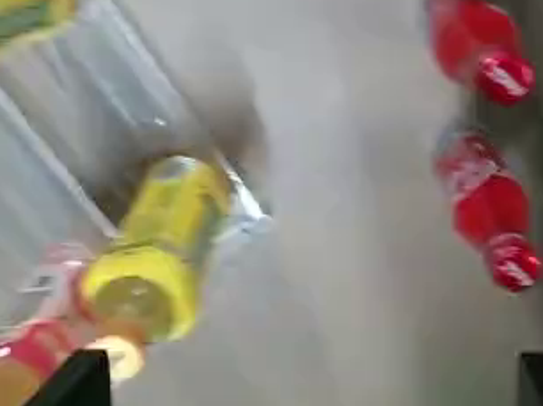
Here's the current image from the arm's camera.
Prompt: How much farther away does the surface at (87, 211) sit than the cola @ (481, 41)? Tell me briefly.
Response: The surface at (87, 211) sits 25 cm further back.

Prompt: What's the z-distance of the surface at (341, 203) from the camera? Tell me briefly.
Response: Looks like 57 cm.

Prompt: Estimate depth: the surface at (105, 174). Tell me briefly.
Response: It's roughly 58 cm from the lens.

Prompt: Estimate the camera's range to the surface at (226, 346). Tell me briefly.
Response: 65 cm.

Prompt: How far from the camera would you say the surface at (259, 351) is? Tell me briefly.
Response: The depth is 65 cm.

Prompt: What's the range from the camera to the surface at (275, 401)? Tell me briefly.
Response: It's roughly 67 cm from the lens.

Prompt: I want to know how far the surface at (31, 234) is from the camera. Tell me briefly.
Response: 61 cm or so.

